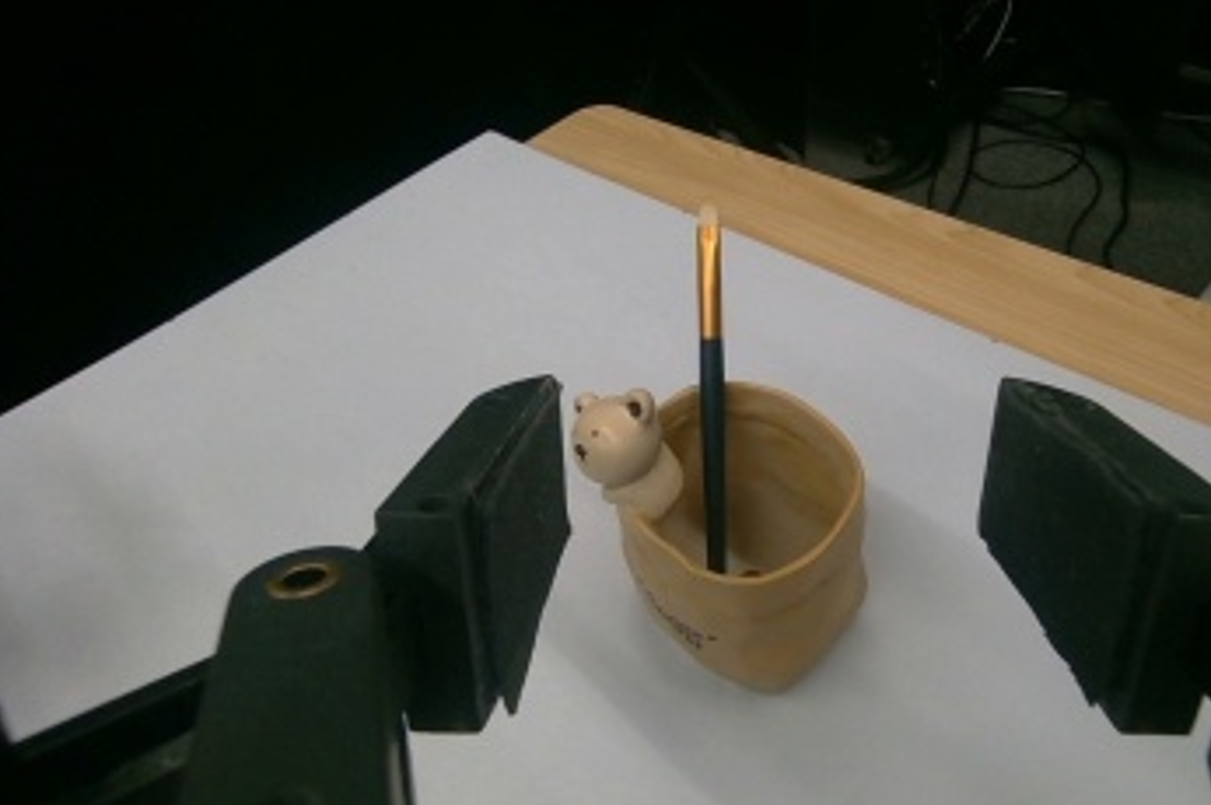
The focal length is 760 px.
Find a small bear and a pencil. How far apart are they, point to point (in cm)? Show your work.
Small bear: at (621, 453), depth ≈ 21.4 cm
Pencil: at (708, 232), depth ≈ 23.5 cm
Offset in the image plane ≈ 7.1 cm
Depth offset = 23.5 − 21.4 = 2.1 cm
Straight-line distance = √(offset in the image plane² + depth offset²) = √(7.1² + 2.1²) = 7.4 cm
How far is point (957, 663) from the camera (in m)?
0.257
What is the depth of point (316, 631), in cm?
6.1
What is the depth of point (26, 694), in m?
0.299
